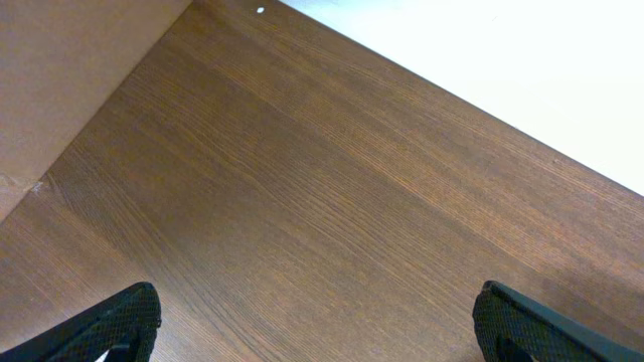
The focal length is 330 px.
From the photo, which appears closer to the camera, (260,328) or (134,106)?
(260,328)

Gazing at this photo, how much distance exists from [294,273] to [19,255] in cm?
37.9

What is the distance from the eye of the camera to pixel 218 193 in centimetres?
43.9

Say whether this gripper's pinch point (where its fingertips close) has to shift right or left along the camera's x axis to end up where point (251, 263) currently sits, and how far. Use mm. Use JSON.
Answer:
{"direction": "left", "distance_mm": 90}

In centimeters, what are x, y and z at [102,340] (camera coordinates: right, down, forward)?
(-4.8, 3.5, 7.0)

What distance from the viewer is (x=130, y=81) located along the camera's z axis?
494mm

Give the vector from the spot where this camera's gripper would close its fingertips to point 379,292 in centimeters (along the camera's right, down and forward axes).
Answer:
(6.9, 9.9, 29.7)

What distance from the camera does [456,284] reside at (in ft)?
1.274

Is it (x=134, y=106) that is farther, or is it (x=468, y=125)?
(x=134, y=106)

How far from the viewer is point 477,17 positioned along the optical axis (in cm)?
44.8

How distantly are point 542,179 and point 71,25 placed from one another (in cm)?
62.0

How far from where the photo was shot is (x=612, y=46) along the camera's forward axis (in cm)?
42.9

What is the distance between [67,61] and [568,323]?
0.550 metres

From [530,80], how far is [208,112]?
17.66 inches

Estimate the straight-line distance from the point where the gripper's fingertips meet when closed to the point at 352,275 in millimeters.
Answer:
317

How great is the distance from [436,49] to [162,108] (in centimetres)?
40.4

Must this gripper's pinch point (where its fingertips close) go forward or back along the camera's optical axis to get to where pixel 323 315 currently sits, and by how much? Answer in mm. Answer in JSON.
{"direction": "forward", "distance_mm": 296}

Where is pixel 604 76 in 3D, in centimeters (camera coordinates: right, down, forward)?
(37.2, -14.0, 42.8)

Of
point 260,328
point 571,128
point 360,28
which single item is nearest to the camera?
point 260,328

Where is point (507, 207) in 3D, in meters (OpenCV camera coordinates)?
(0.230, 0.032, 0.406)

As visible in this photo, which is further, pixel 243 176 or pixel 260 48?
pixel 260 48

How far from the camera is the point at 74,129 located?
0.472 metres

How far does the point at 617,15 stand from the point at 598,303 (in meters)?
0.378

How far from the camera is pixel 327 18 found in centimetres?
49.1

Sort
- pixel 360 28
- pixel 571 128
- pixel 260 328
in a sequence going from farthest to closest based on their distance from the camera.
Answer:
pixel 360 28
pixel 571 128
pixel 260 328

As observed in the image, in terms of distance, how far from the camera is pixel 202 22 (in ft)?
1.679

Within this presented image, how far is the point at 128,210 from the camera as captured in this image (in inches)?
17.45
